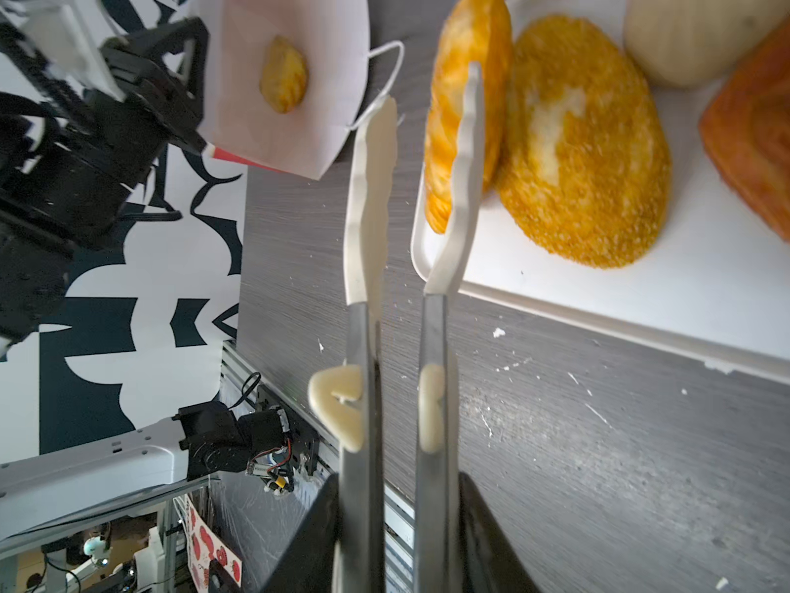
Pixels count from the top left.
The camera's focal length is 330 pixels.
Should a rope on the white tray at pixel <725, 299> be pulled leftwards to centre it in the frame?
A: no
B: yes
B: yes
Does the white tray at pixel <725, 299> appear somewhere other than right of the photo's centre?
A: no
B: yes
A: no
